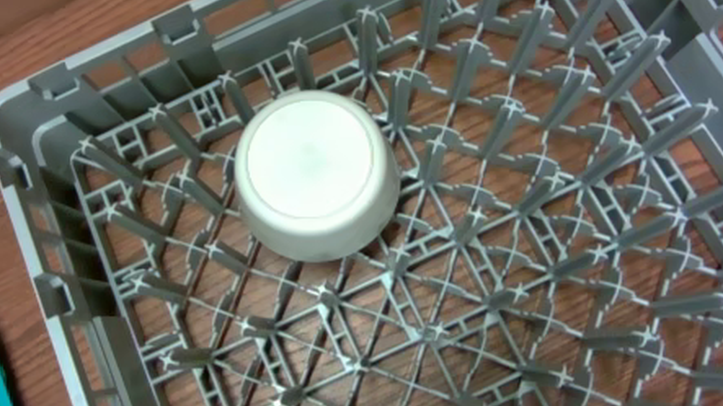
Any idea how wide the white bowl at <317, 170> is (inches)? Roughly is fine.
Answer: 4
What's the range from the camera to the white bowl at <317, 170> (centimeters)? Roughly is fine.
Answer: 33
